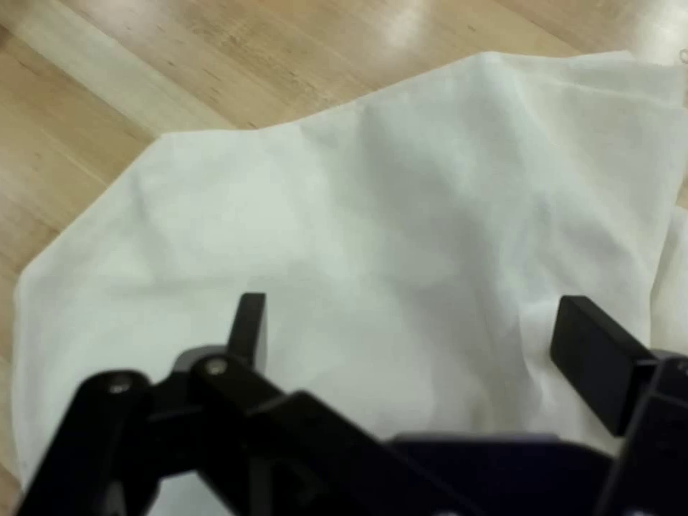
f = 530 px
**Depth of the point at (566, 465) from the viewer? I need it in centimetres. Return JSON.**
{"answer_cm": 9.0}

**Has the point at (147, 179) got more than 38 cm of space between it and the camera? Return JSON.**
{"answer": false}

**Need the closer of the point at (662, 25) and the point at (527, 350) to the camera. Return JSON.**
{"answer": "point at (527, 350)"}

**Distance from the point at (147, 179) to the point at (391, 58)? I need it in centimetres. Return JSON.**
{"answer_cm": 12.4}

